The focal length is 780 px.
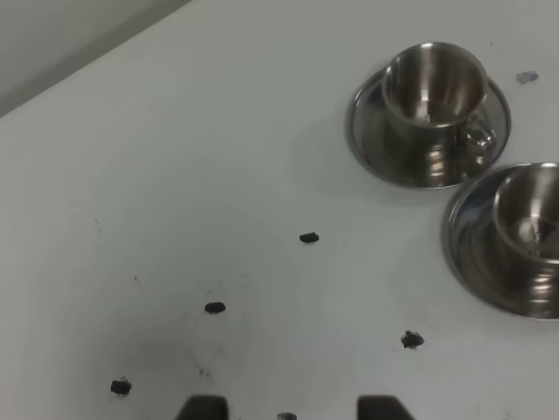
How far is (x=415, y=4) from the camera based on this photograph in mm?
523

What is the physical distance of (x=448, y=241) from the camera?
1.437 feet

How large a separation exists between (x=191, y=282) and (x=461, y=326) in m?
0.150

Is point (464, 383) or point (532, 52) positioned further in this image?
point (532, 52)

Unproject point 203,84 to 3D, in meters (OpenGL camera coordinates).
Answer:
(-0.049, 0.081, -0.509)

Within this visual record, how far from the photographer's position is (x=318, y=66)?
0.506m

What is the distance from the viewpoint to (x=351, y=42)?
1.684 feet

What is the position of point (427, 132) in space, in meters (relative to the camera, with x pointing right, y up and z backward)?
(0.082, 0.043, -0.439)

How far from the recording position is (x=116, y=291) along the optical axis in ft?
1.465

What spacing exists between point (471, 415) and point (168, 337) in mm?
164

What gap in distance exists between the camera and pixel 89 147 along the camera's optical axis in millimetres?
495

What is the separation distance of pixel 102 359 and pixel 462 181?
0.225 meters

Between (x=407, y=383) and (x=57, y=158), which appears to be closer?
(x=407, y=383)

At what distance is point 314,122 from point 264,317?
0.130m

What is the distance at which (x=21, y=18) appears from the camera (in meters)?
0.527

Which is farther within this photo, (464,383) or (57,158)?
(57,158)

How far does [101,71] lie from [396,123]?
0.205 meters

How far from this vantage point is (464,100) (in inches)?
17.71

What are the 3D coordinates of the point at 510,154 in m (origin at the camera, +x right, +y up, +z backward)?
(0.134, 0.032, -0.461)

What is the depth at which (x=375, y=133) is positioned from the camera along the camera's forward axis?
0.465 meters

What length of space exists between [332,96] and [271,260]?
117 mm
